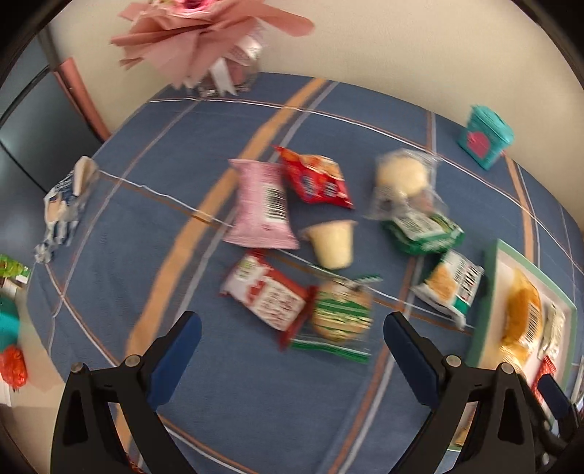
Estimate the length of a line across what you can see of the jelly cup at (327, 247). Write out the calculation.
Actual span ≈ 4.2 cm
Edges: (327, 221), (327, 269)
Span in pixels = 269 − 221 = 48 px
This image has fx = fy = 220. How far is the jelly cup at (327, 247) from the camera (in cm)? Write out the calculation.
Depth = focal length × actual span / span in pixels = 220 × 4.2 / 48 = 19.2 cm
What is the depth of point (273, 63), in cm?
38.0
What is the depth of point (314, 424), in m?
0.15
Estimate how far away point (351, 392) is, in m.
0.16
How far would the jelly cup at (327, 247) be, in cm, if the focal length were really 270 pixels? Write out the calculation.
Depth = focal length × actual span / span in pixels = 270 × 4.2 / 48 = 23.6 cm
